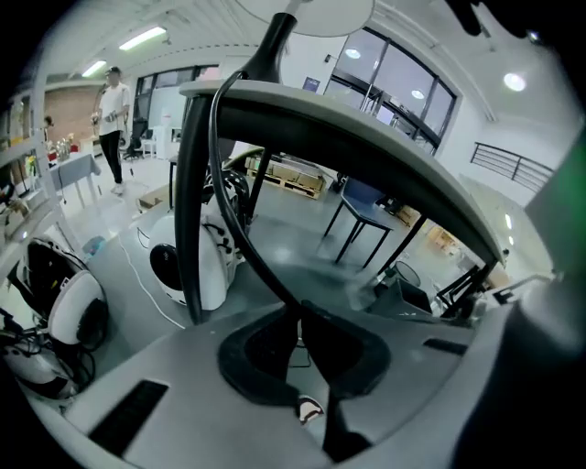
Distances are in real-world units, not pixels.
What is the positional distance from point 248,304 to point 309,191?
1.859 meters

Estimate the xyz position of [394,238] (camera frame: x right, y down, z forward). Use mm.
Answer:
(1627, 69, 2019)

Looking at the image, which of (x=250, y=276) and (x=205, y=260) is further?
(x=250, y=276)

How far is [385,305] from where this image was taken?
2.156 ft

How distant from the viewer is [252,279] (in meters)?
0.718

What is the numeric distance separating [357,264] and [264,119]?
124.3cm

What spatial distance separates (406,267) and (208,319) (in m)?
1.269

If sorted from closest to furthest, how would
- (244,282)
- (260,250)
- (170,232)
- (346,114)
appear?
(346,114), (170,232), (244,282), (260,250)

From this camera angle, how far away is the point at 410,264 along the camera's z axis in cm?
153.4

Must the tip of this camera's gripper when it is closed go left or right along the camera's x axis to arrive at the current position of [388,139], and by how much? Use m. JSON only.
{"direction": "right", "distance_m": 0.079}

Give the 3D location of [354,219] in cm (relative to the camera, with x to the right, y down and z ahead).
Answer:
(89.6, -23.0, 201.0)

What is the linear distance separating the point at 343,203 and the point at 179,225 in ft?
3.687

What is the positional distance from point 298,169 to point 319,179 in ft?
1.155

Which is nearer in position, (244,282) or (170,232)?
(170,232)

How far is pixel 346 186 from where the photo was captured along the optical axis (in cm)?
108.8

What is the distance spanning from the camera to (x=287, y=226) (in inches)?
49.85

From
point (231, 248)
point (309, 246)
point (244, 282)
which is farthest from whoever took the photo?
point (309, 246)

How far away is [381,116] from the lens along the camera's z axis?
2467 millimetres

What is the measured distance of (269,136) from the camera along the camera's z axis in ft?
0.484

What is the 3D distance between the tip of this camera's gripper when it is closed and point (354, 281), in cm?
101.3

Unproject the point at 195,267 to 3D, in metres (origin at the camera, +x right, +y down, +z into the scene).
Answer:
(-0.214, 0.070, 0.255)

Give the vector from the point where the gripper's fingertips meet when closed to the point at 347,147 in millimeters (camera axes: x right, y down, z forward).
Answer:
(55, -160, 38)

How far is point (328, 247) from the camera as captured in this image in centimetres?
120.4

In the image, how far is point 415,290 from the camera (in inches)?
25.75

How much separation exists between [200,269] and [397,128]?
4630 millimetres

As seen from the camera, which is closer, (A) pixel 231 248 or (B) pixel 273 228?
(A) pixel 231 248

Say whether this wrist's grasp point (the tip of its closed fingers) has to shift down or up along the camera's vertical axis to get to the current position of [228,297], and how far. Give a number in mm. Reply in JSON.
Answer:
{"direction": "down", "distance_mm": 250}
